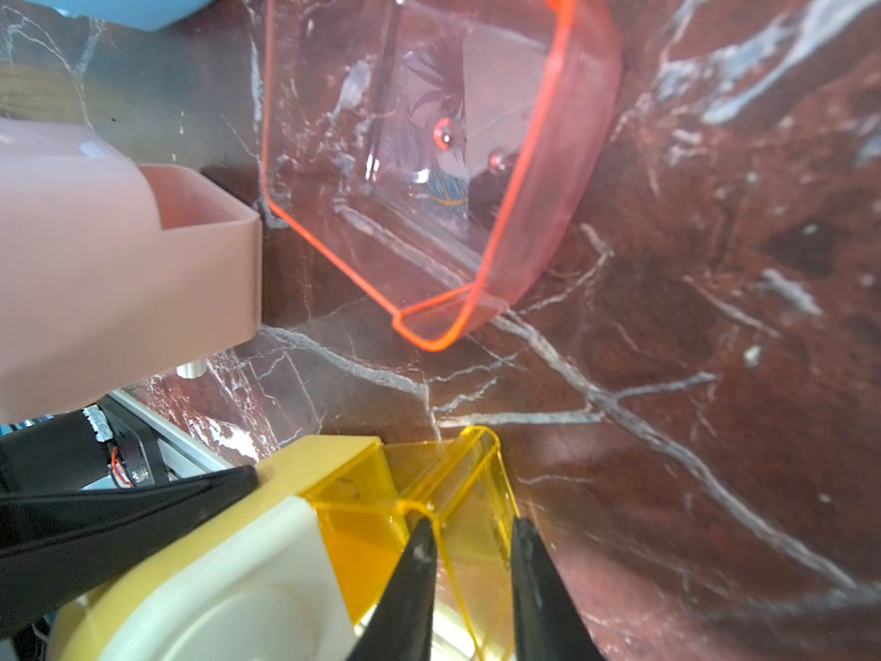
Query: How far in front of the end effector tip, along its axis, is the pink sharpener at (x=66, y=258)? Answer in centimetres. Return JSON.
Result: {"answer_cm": 2.6}
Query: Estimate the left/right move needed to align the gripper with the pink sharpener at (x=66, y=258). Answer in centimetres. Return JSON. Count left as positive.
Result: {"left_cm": 10.2}
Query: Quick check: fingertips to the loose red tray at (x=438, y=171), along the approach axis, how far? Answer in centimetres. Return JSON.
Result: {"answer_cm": 3.6}
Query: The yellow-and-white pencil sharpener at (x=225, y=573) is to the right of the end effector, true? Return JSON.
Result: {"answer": false}
